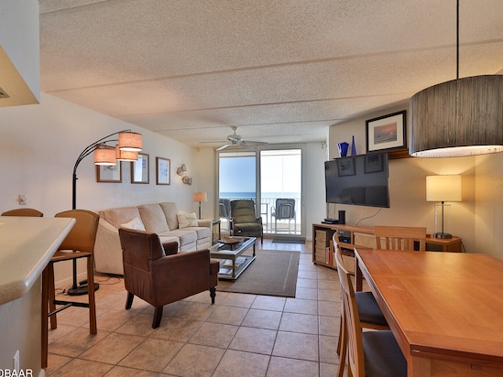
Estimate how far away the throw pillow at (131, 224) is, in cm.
371.0
